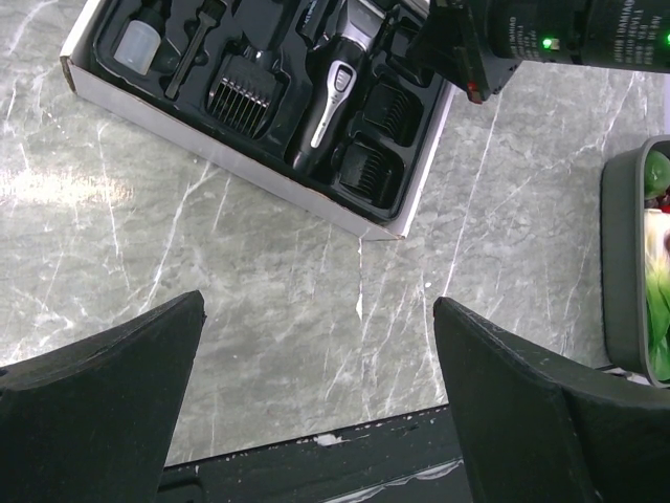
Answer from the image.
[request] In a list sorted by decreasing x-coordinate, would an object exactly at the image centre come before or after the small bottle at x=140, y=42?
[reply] before
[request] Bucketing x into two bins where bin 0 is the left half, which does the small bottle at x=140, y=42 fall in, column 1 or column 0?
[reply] column 0
